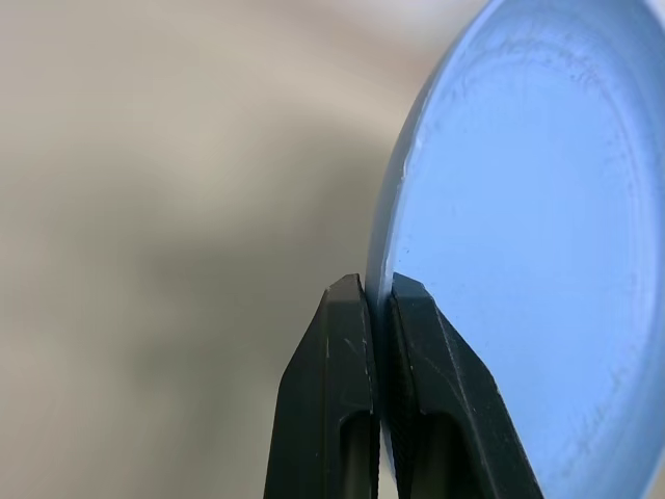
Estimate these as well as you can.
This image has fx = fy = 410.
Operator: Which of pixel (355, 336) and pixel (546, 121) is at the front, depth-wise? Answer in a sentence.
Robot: Between pixel (546, 121) and pixel (355, 336), the nearer to the camera turns out to be pixel (355, 336).
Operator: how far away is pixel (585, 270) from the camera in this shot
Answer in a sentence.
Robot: The depth of pixel (585, 270) is 16.5 cm.
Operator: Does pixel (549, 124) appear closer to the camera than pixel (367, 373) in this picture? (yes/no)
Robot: no
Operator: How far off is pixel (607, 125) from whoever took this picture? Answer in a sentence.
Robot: Along the camera's viewing axis, pixel (607, 125) is 16.5 cm out.
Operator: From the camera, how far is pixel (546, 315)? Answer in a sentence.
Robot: Pixel (546, 315) lies at roughly 14.8 cm from the camera.
